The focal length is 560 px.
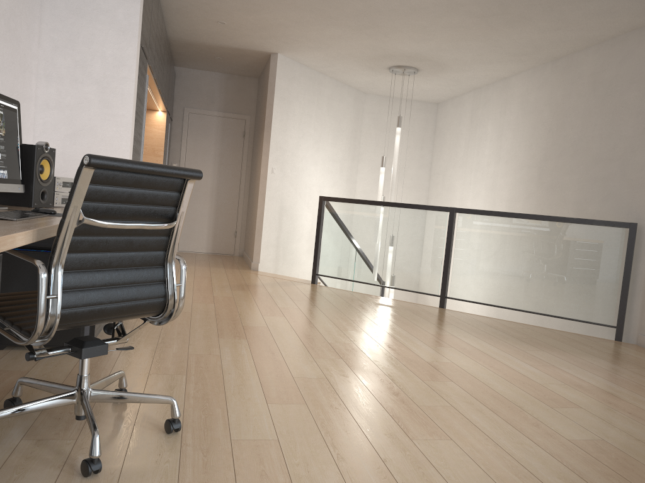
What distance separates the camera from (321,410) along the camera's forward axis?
247cm

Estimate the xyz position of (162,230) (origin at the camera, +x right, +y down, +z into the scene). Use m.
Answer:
(-0.58, -0.04, 2.01)

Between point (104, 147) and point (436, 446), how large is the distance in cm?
282

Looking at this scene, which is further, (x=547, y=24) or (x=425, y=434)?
(x=547, y=24)

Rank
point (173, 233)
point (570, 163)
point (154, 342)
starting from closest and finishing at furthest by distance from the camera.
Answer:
point (173, 233) < point (154, 342) < point (570, 163)

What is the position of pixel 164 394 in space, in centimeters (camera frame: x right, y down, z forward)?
(-70, 68, 249)

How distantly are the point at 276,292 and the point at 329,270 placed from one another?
91cm

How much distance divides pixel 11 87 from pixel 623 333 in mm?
4910

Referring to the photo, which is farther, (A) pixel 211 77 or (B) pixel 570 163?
(A) pixel 211 77

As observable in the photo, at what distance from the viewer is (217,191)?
8382 mm

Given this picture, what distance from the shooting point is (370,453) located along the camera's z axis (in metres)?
2.09

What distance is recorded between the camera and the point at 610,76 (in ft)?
17.0

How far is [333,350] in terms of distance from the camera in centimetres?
352

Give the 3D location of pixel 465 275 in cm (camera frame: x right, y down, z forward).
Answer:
(138, 33, 542)

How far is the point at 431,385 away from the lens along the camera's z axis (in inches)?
118

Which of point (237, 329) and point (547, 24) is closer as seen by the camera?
point (237, 329)

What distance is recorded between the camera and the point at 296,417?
7.76ft

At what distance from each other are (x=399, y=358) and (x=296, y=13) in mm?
3529

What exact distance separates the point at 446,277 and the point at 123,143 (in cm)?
325

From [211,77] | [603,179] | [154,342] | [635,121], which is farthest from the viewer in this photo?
[211,77]

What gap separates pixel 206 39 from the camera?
21.5ft

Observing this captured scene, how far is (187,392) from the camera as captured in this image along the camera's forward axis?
8.33ft

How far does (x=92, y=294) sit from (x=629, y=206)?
14.9ft
